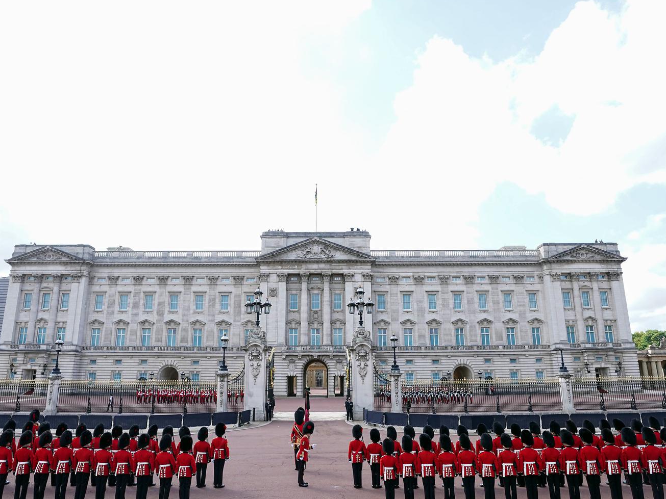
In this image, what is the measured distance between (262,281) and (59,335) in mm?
23865

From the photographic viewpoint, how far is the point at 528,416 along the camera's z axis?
20.3 metres

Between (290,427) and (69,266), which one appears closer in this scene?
(290,427)

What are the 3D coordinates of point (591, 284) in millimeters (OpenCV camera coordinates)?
(29785, 4165, 56936)

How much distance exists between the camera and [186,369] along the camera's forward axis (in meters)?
54.6

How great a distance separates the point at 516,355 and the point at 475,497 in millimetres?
48013

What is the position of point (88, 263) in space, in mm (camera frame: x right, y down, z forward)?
(-28791, 1703, 55836)

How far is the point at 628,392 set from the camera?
44.0 meters

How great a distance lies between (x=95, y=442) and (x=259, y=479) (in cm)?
425

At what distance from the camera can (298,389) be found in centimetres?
5246

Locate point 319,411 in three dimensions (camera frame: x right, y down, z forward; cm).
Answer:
(-94, 1062, 3143)

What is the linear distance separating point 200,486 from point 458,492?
249 inches

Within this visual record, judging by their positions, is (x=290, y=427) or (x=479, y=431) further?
(x=290, y=427)

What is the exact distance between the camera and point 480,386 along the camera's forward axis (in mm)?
46987

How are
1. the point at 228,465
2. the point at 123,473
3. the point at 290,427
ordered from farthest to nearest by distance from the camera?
the point at 290,427, the point at 228,465, the point at 123,473

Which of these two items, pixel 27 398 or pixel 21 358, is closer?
pixel 27 398

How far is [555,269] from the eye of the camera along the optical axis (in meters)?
56.9

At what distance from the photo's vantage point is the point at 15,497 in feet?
33.9

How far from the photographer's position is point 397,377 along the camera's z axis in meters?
24.2

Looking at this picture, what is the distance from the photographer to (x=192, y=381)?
178 ft

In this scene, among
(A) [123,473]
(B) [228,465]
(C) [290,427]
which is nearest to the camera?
(A) [123,473]

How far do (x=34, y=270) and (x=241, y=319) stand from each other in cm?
2487

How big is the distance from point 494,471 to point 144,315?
52.9m
